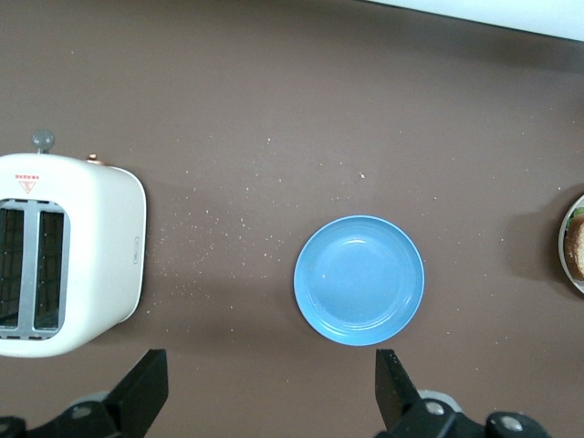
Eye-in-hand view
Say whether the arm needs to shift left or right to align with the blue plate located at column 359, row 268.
right

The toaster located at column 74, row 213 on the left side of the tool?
yes

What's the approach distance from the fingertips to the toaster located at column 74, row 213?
21.4 cm forward.

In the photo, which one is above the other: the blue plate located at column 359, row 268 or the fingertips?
In the photo, the blue plate located at column 359, row 268 is above the fingertips.

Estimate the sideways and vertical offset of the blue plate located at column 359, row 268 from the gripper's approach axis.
Shift 11.0 cm right and 4.2 cm down.

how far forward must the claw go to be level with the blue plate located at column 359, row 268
The blue plate located at column 359, row 268 is 38.1 cm ahead.

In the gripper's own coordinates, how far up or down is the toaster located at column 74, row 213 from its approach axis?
Go 5.3 cm up.

